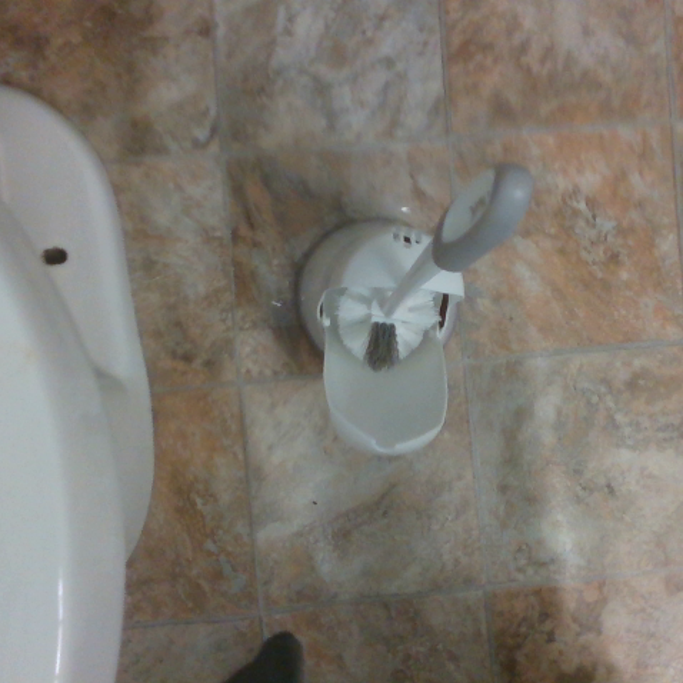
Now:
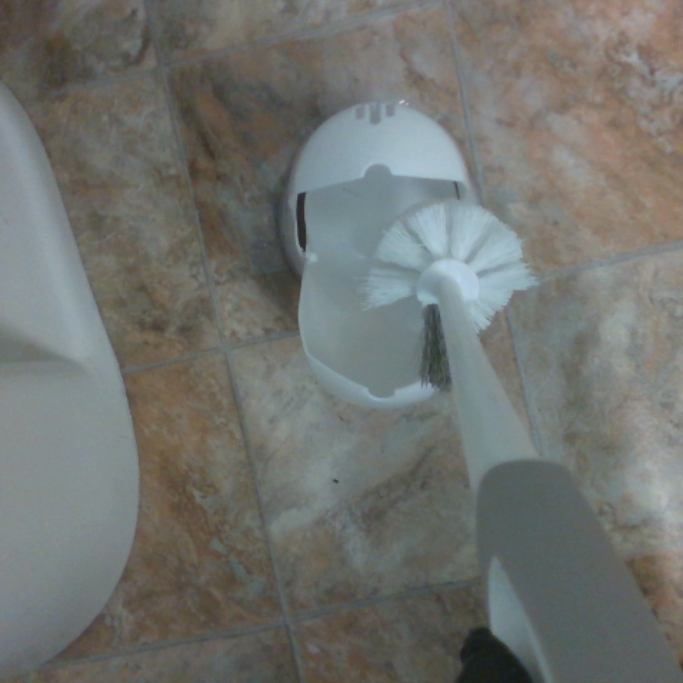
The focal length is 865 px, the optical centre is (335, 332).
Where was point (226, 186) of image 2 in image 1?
[260, 253]
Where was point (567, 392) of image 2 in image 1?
[504, 451]
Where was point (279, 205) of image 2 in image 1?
[300, 273]
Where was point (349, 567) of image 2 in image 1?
[315, 571]
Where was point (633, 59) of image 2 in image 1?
[581, 205]
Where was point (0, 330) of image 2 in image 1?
hidden
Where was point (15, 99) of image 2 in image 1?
[95, 157]
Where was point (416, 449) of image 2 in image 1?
[382, 482]
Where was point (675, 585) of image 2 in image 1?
[570, 612]
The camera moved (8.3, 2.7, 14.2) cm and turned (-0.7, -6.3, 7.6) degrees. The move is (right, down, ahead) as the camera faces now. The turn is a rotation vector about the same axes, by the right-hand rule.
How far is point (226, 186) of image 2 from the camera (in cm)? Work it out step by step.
In image 1: (260, 253)
Lens distortion: small
Without the rotation = (260, 253) rotated by (0.7, 6.3, -7.6) degrees = (345, 247)
Disparity in x = 345 - 226 = 119 px
Pixels from centre = 345 - 335 = 10 px
Depth = (focal length * move right - pixels from centre * move ahead) / disparity = (865 * 8.3 - 10 * 14.2) / 119 = (7179.5 - 142) / 119 = 7037.5 / 119 = 59.1 cm
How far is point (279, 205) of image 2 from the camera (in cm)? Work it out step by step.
In image 1: (300, 273)
Lens distortion: small
Without the rotation = (300, 273) rotated by (0.7, 6.3, -7.6) degrees = (387, 261)
Disparity in x = 387 - 279 = 108 px
Pixels from centre = 387 - 335 = 52 px
Depth = (focal length * move right - pixels from centre * move ahead) / disparity = (865 * 8.3 - 52 * 14.2) / 108 = (7179.5 - 738.4) / 108 = 6441.1 / 108 = 59.6 cm
